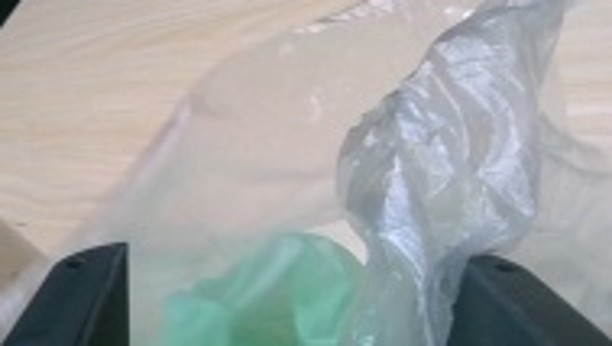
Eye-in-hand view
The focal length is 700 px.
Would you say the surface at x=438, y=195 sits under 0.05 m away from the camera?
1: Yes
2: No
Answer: 2
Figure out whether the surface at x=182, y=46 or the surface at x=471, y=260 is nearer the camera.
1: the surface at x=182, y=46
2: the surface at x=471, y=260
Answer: 2
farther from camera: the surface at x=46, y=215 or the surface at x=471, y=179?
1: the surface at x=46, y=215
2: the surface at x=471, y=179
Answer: 1
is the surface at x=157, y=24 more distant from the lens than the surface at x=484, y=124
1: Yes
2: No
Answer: 1
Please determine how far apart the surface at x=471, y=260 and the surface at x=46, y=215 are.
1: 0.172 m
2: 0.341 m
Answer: 2
